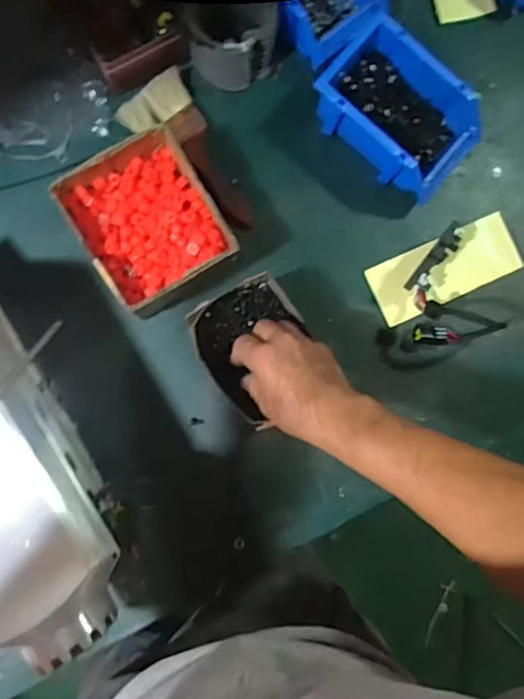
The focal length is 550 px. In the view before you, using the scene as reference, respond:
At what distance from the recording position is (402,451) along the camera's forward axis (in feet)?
1.42

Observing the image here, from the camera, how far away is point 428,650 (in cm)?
134.9

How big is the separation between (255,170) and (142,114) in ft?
0.47

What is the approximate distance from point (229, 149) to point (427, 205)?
24.8 cm

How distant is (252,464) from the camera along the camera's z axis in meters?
0.66

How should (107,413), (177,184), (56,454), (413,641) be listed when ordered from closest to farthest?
(56,454) → (177,184) → (107,413) → (413,641)

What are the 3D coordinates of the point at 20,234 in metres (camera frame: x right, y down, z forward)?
(-0.281, -0.134, 0.645)

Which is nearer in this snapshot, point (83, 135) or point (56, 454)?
point (56, 454)

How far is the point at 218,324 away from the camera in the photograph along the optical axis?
592mm

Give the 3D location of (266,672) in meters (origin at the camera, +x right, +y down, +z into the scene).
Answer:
(0.003, 0.210, 0.360)

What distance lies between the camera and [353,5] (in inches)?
26.59

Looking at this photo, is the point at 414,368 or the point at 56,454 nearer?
the point at 56,454

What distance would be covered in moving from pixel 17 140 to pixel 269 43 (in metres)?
0.31

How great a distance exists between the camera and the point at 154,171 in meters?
0.59

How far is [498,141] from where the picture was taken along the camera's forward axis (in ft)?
2.33

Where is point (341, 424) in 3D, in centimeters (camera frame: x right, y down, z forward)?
(6.7, 6.3, 46.5)

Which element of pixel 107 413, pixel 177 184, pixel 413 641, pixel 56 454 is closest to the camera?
pixel 56 454

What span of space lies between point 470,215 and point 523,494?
413mm

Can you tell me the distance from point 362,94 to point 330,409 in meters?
0.40

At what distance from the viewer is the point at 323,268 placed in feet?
2.21

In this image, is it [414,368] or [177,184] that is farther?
[414,368]

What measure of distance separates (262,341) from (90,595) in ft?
0.89

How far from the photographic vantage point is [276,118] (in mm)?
668
